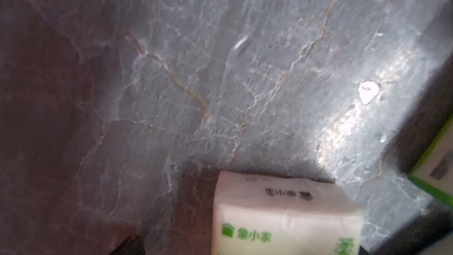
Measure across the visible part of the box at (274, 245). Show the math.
Actual span: about 4.8 cm
Opposite edges: (212, 242), (357, 251)
Span in pixels = sqrt((357 - 212)^2 + (251 - 242)^2) = 145 px
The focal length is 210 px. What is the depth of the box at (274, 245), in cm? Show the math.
Depth = focal length * actual span / span in pixels = 210 * 4.8 / 145 = 7.0 cm
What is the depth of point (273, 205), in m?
0.069
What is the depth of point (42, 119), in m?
0.087
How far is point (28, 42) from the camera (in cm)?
8.1
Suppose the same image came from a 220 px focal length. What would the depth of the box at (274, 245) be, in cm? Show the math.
Depth = focal length * actual span / span in pixels = 220 * 4.8 / 145 = 7.3 cm
